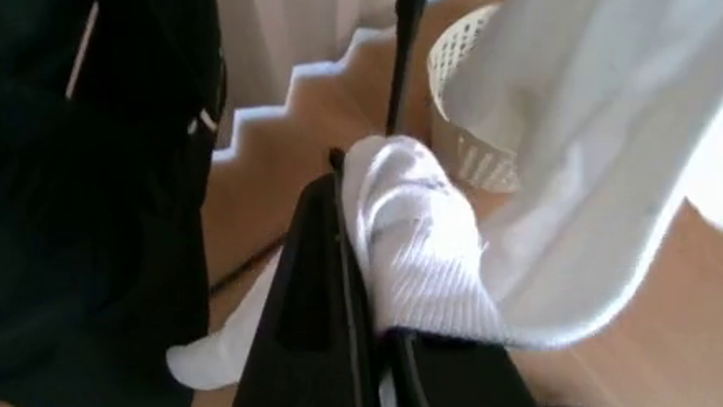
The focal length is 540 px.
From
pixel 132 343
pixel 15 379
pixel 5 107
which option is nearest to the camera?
pixel 5 107

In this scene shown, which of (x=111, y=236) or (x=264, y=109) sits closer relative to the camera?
(x=111, y=236)

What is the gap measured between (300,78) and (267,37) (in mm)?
344

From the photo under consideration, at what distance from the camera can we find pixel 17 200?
29.4 cm

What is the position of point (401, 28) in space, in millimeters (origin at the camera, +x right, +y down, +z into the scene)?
(44, -206, 645)

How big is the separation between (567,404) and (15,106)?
1.217m

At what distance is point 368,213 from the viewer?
0.100 meters

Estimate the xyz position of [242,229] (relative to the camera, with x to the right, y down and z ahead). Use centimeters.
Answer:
(-29.6, 6.5, 130.6)

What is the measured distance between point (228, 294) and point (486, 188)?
65.4cm

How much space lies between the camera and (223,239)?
129.7cm

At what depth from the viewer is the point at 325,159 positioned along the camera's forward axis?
1375 millimetres

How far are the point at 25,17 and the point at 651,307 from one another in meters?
1.339

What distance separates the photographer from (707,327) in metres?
1.268

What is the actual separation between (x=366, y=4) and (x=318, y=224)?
133.0 cm

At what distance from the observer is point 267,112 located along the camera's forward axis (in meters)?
1.402

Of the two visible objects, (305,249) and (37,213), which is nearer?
(305,249)

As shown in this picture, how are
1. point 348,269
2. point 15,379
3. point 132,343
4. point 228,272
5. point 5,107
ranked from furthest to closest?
point 228,272 → point 132,343 → point 15,379 → point 5,107 → point 348,269

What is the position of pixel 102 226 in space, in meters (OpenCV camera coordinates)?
(-0.172, 0.015, 0.343)

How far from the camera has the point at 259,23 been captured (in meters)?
1.062

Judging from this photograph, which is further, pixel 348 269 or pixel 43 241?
pixel 43 241

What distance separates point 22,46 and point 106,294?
0.176 metres

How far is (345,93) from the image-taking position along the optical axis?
145.0 centimetres

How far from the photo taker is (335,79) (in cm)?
146.6
